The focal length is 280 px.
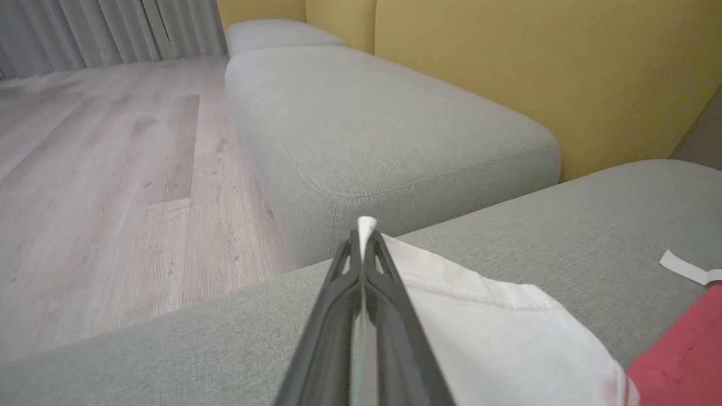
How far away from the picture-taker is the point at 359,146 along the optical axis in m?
0.46

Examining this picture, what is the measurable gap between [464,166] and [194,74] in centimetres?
248.6

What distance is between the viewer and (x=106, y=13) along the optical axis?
234.0 cm

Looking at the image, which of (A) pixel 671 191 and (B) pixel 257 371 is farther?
(A) pixel 671 191

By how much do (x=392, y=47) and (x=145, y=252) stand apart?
1157mm

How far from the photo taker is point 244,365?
0.570 ft

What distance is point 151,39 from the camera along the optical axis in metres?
2.56

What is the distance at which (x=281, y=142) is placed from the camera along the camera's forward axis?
530mm

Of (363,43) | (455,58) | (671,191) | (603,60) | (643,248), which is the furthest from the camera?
(363,43)

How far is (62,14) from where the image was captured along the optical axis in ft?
7.31

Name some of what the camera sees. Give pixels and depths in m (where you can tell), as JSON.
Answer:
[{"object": "yellow backrest", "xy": [539, 72], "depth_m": 0.636}, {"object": "sleeve", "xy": [481, 330]}]

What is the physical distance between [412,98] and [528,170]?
279 millimetres

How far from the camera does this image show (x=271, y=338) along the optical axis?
190 millimetres

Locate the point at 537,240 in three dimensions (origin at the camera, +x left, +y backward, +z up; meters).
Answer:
(-0.172, -0.269, -0.036)

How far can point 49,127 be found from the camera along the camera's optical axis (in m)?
1.39

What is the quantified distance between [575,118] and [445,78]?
1.472ft

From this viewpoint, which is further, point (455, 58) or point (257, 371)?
point (455, 58)

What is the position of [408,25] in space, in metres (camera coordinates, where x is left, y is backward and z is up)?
(-0.176, -1.064, 0.664)
